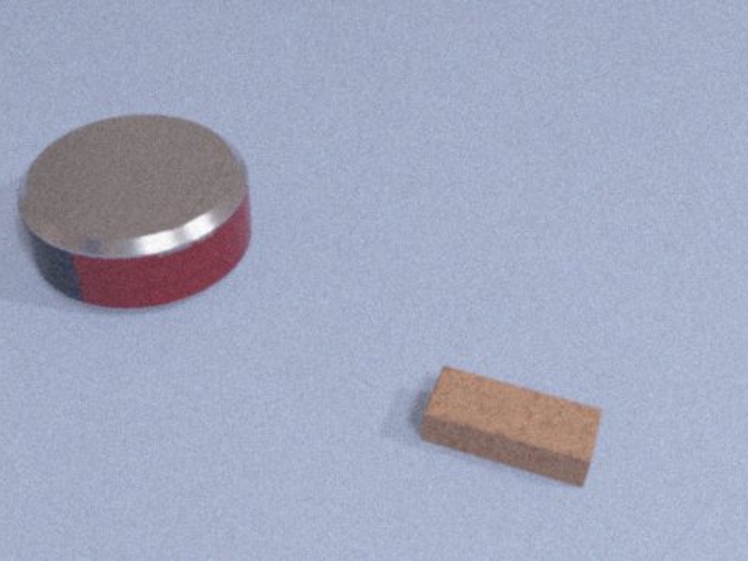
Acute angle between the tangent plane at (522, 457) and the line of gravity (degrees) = 0
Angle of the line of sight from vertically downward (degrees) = 46
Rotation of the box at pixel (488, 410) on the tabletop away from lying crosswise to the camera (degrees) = 19
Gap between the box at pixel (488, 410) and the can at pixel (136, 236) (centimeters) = 9.4
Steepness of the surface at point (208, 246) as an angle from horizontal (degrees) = 90
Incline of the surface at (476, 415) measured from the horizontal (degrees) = 1
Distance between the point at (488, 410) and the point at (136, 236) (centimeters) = 13.5
